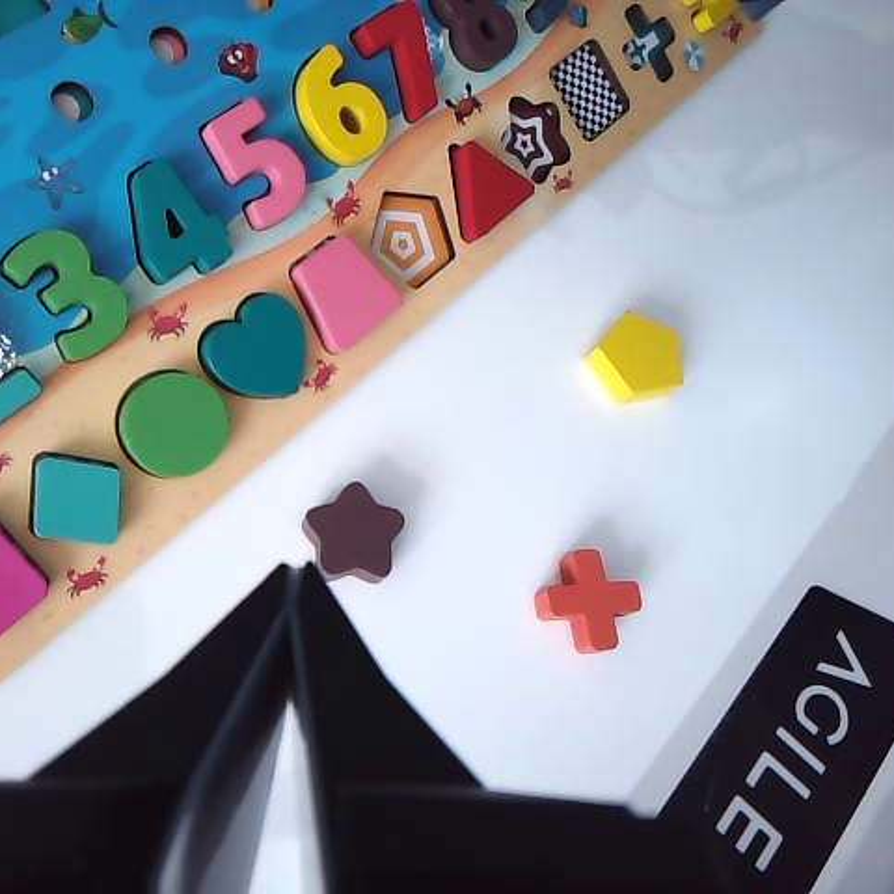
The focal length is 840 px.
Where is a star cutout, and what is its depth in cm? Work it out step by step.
Position in the image: (352, 531)
Opposite edges: (334, 503), (384, 576)
Span in the image = sqrt((384 - 334)**2 + (576 - 503)**2) = 88 px
True span ~ 2.9 cm
Depth = focal length * true span / span in the image = 840 * 2.9 / 88 = 27.7 cm
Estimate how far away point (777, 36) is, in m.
0.415
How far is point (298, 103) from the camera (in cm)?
28.8
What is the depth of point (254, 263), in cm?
28.2
